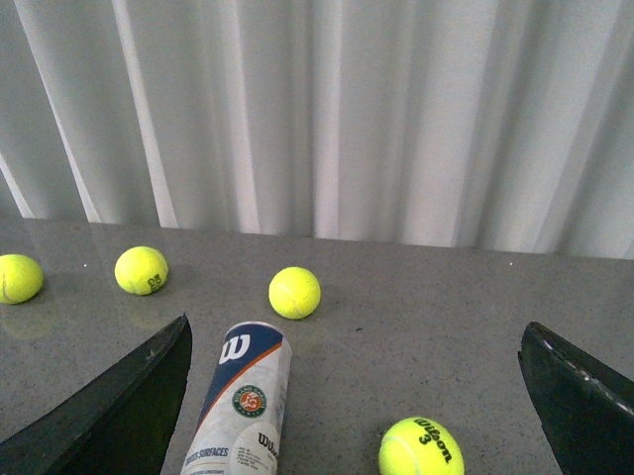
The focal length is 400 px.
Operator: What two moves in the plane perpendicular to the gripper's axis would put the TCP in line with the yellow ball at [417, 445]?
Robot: right 7.2cm, then down 22.9cm
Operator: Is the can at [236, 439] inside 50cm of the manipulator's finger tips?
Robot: yes
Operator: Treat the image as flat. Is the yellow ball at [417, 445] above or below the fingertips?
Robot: below
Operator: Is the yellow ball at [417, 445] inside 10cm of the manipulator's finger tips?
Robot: no
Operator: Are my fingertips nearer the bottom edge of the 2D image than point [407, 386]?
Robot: no
